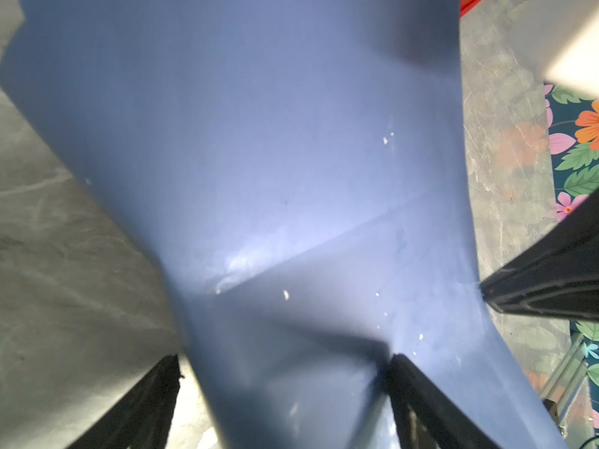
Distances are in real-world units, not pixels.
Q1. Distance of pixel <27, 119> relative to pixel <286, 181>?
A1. 0.112 meters.

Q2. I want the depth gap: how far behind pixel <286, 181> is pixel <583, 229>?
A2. 0.038 meters.

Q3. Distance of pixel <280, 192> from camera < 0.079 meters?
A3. Yep.

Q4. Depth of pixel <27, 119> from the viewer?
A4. 0.093 meters.

